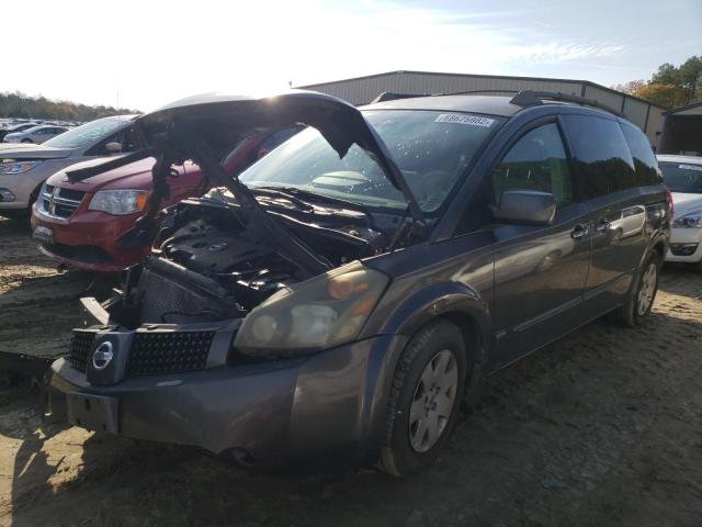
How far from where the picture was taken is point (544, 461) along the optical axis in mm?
2902

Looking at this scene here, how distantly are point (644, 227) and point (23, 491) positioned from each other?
467cm

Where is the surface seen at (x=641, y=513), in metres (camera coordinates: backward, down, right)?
(-2.54, 1.14, 1.32)

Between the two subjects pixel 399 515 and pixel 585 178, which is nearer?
pixel 399 515

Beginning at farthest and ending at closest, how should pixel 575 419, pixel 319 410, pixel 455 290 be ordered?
1. pixel 575 419
2. pixel 455 290
3. pixel 319 410

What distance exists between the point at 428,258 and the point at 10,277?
505 cm

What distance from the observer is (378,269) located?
2342 mm

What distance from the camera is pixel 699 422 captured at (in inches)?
136

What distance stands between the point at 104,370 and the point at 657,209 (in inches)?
186

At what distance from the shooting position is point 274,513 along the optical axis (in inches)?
92.4

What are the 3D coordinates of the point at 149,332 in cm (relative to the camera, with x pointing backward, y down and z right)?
(-225, 28, -81)

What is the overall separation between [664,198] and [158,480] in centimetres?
490

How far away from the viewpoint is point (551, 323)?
11.7 feet

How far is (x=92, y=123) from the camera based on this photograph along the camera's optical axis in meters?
8.41

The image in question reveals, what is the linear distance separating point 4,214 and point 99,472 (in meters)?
6.82

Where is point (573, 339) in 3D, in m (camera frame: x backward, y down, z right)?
(-4.82, 0.66, 1.92)

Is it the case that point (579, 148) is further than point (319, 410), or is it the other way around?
point (579, 148)

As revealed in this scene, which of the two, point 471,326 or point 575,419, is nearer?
point 471,326

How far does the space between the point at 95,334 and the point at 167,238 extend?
3.16 feet

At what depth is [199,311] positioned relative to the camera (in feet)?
8.26

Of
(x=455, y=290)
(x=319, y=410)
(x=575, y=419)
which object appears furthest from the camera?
(x=575, y=419)

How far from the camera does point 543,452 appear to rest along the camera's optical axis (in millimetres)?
2982

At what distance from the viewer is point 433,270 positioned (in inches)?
99.5
